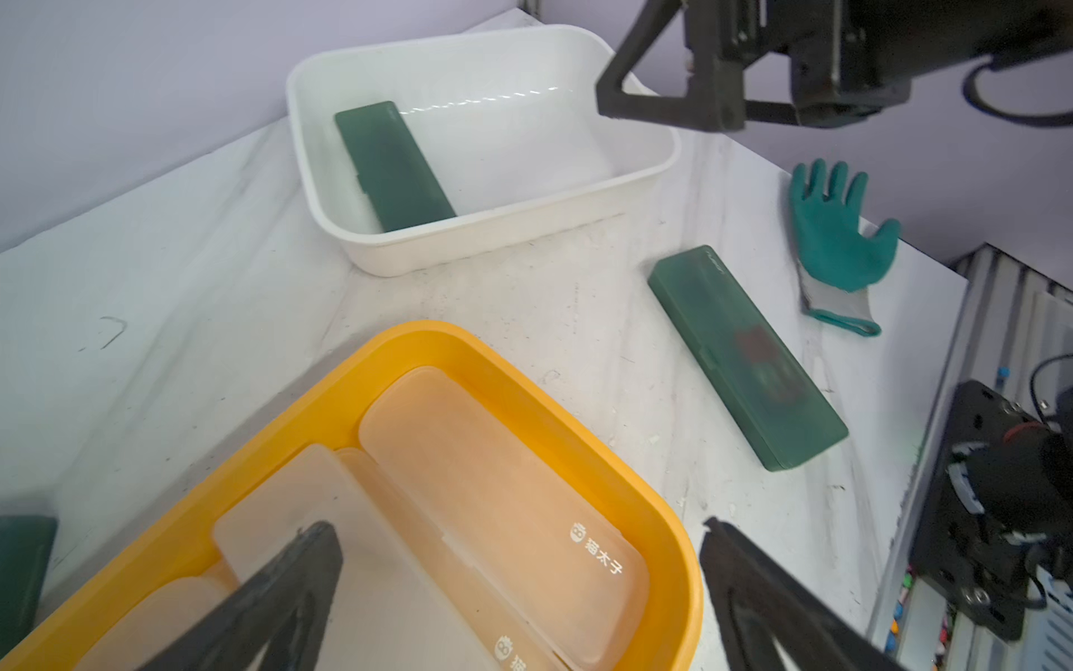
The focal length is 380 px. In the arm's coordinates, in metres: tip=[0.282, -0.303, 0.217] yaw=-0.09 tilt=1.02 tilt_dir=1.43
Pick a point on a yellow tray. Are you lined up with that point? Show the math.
Yellow tray: at (173, 551)
Going straight down, the gripper lands at: (506, 562)
Gap right in the picture ≈ -0.178 m
Gap up in the picture ≈ 0.005 m
Picture right, in the arm's axes = (cos(yaw), sin(yaw)) = (cos(-0.09), sin(-0.09)) = (0.996, -0.090)
Picture up, in the arm's axes = (-sin(yaw), cos(yaw)) = (0.090, 0.996)
Move = gap right · picture right + gap up · picture up = -0.178 · (0.996, -0.090) + 0.005 · (0.090, 0.996) = (-0.177, 0.021) m
Goal = tip + move = (0.282, -0.303) + (-0.177, 0.021) = (0.105, -0.282) m
Distance to move = √((-0.177)² + 0.021²) = 0.178 m
Lined up (within 0.02 m)? 0.178 ≥ 0.02, so no
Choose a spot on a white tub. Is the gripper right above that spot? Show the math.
White tub: at (538, 166)
Going straight down, the gripper lands at: (506, 562)
Gap right in the picture ≈ 0.028 m
Gap up in the picture ≈ 0.378 m
Picture right, in the arm's axes = (cos(yaw), sin(yaw)) = (cos(-0.09), sin(-0.09)) = (0.996, -0.090)
Picture up, in the arm's axes = (-sin(yaw), cos(yaw)) = (0.090, 0.996)
Move = gap right · picture right + gap up · picture up = 0.028 · (0.996, -0.090) + 0.378 · (0.090, 0.996) = (0.062, 0.374) m
Goal = tip + move = (0.282, -0.303) + (0.062, 0.374) = (0.344, 0.071) m
Distance to move = √(0.062² + 0.374²) = 0.379 m
Lined up (within 0.02 m)? 0.379 ≥ 0.02, so no
